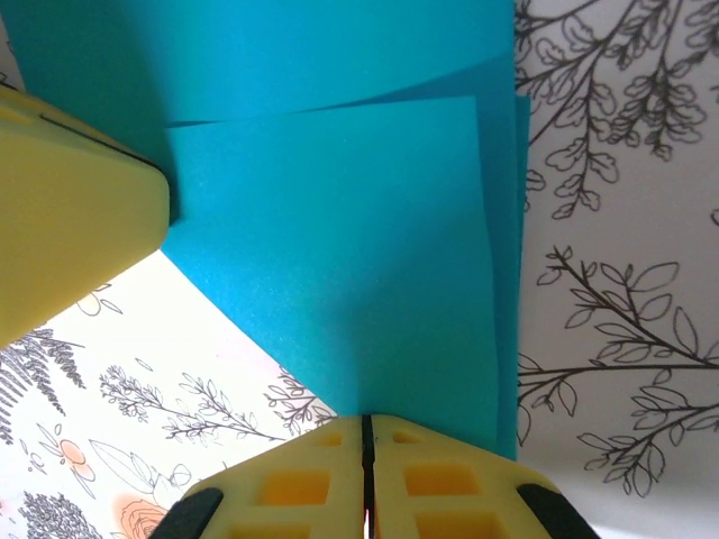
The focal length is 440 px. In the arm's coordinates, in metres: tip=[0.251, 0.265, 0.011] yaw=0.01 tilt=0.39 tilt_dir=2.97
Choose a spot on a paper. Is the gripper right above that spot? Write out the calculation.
Paper: pixel (330, 230)
Spot straight below the gripper: (370, 432)
Error right in the picture: about -0.006 m
Error up in the picture: about 0.045 m
Picture right, in the arm's axes = (cos(yaw), sin(yaw)) = (cos(0.01), sin(0.01)) = (1.000, 0.010)
Picture up, in the arm's axes = (-sin(yaw), cos(yaw)) = (-0.010, 1.000)
Move = error right * picture right + error up * picture up = -0.006 * (1.000, 0.010) + 0.045 * (-0.010, 1.000) = (-0.006, 0.045) m
New position = tip + move = (0.251, 0.265) + (-0.006, 0.045) = (0.245, 0.310) m
Length of the move = sqrt((-0.006)^2 + 0.045^2) = 0.045 m
Lined up (within 0.02 m)? 0.045 >= 0.02, so no
